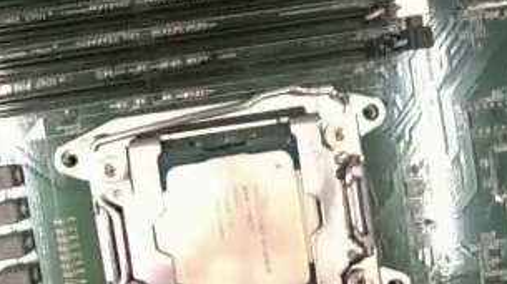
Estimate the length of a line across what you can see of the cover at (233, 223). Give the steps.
Real span ~ 8.3 cm
Edge pixels: (101, 246), (368, 200)
Apparent span = sqrt((368 - 101)**2 + (246 - 200)**2) = 271 px
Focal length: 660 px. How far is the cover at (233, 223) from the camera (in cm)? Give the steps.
Depth = focal length * real span / apparent span = 660 * 8.3 / 271 = 20.2 cm
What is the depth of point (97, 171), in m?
0.197
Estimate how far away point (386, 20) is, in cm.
19.8
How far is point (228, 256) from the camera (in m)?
0.199
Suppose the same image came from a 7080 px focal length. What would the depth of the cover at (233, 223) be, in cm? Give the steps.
Depth = focal length * real span / apparent span = 7080 * 8.3 / 271 = 216.8 cm
